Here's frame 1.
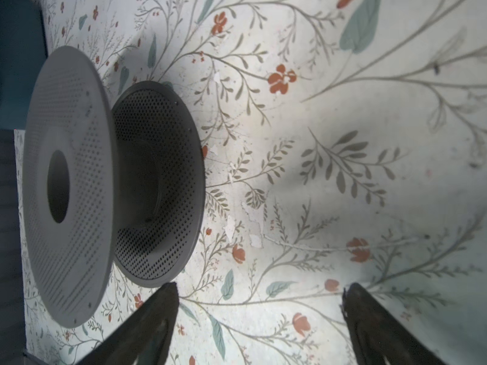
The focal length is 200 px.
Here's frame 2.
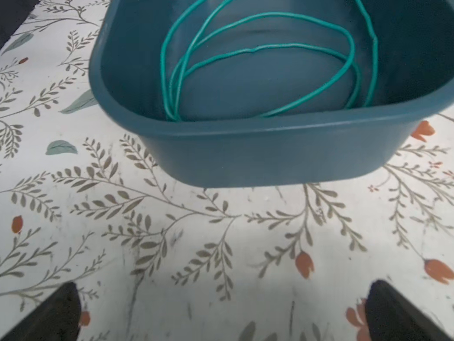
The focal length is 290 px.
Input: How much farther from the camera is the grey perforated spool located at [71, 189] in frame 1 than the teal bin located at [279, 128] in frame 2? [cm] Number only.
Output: 4
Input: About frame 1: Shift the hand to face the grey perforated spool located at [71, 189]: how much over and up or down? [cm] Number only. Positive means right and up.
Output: -13, +2
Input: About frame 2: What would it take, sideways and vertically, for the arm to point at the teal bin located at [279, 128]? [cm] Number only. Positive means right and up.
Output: +2, +4
